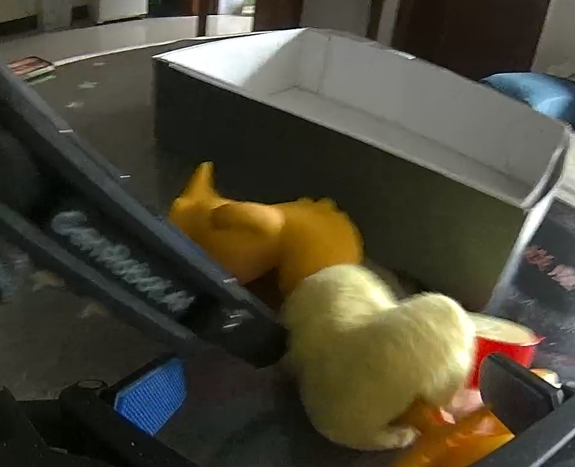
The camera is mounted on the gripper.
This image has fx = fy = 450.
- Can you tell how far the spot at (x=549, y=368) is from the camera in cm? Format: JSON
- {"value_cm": 20.5}
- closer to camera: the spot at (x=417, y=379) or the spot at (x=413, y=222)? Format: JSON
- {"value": "spot at (x=417, y=379)"}
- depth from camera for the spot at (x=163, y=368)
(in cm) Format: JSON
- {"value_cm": 11.6}
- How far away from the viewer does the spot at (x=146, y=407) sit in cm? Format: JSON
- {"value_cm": 9.9}
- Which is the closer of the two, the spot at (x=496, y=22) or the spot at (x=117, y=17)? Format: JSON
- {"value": "spot at (x=496, y=22)"}
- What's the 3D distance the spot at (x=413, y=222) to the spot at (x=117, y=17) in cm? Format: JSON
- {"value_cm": 432.1}
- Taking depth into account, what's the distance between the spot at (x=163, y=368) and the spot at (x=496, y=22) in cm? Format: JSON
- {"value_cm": 248.3}
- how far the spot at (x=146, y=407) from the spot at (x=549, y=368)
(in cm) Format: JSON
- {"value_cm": 20.6}
